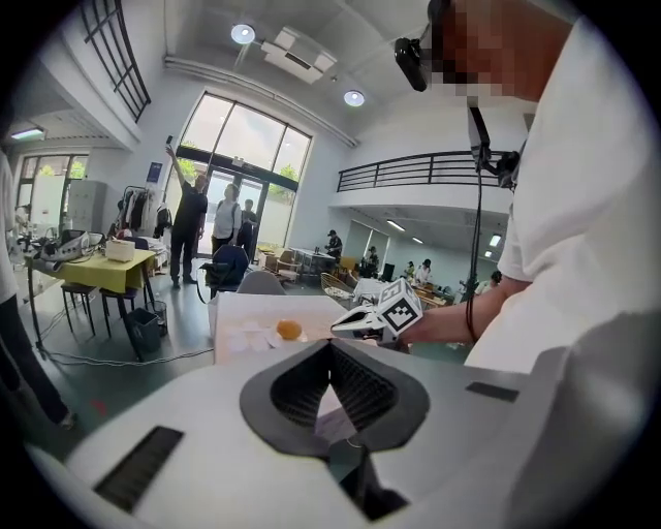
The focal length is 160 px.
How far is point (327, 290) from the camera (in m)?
2.131
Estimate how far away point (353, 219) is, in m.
5.929
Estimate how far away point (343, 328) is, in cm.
33.3
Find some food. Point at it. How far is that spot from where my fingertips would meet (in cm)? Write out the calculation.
Where the fingertips would meet: pixel (341, 335), depth ≈ 11.0 cm
Food: pixel (288, 330), depth ≈ 53.0 cm
Forward = object depth − fingertip depth = 53.0 − 11.0 = 42.0 cm
Right of the fingertips ≈ -15.9 cm
Down from the fingertips ≈ 18.6 cm
Straight-line distance = √(forward² + right² + down²) = √(42.0² + (-15.9)² + 18.6²) = 48.6 cm
